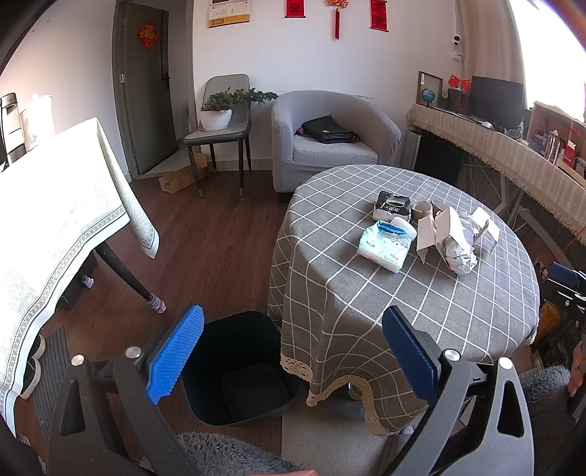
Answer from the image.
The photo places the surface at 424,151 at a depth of 1.36 m.
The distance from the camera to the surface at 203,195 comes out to 1.48 m.
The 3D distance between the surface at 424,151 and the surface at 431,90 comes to 0.56 m.
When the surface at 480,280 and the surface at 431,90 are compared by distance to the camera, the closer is the surface at 480,280.
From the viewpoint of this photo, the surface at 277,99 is 1.22 m away.
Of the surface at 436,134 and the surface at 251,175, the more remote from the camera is the surface at 251,175.
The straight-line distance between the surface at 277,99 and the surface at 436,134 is 1.09 m.
